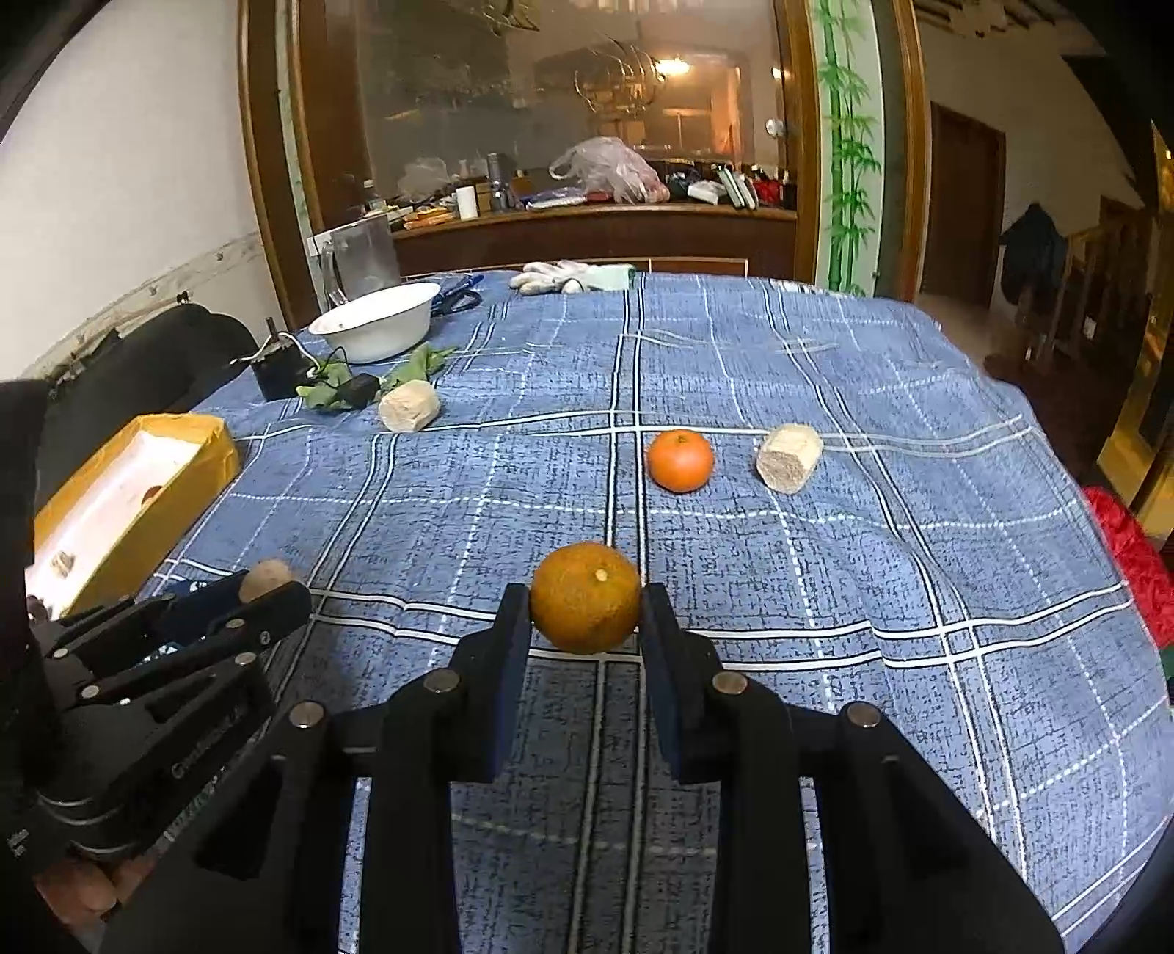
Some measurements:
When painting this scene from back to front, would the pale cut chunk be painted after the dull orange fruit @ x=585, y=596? no
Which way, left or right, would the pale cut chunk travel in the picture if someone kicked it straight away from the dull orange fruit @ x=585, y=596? right
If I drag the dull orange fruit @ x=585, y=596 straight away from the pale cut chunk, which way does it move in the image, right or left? left
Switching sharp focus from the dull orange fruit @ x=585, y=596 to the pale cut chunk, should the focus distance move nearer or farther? farther
